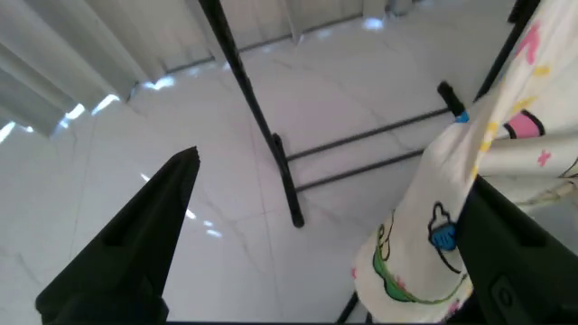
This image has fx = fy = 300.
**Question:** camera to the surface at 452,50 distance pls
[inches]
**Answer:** 50.7

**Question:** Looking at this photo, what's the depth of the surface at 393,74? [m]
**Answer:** 1.277

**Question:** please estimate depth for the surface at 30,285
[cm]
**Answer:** 110.1

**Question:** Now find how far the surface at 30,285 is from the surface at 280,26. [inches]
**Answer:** 59.6

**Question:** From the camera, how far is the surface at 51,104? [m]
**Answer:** 1.404

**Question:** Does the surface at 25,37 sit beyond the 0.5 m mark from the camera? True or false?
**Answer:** True.

